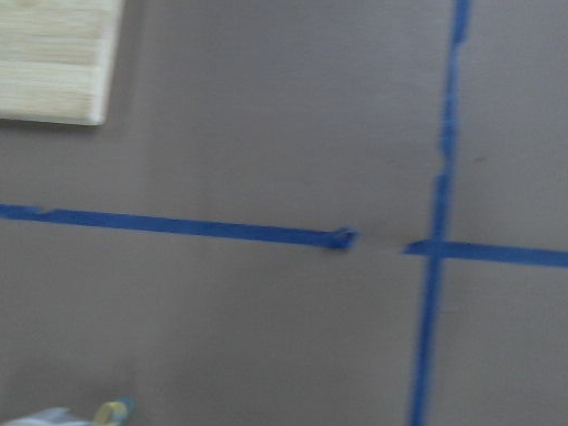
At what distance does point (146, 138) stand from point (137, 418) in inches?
7.30

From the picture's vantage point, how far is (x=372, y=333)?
0.32 metres

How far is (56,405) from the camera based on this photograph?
1.104 feet

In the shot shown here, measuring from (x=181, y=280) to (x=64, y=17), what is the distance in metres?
0.19

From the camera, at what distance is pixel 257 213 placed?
333 mm

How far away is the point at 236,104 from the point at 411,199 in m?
0.13

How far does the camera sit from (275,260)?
32.8 cm

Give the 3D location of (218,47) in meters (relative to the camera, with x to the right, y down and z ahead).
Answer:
(-0.044, -0.111, 0.346)

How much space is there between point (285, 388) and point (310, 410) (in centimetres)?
2.1

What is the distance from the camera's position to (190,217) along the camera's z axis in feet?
1.11

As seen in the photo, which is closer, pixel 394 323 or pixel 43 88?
pixel 394 323

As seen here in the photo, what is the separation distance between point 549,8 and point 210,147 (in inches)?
9.19

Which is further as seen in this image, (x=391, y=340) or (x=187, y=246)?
(x=187, y=246)

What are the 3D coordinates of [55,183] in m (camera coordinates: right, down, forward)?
(-0.157, -0.020, 0.351)

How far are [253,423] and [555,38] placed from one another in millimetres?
308

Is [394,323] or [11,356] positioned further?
[11,356]

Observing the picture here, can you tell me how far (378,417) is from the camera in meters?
0.31

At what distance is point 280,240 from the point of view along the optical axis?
329 mm

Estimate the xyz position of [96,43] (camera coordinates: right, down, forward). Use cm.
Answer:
(-12.4, -11.2, 34.0)

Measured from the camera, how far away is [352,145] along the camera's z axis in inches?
12.95

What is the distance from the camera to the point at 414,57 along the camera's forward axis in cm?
32.9
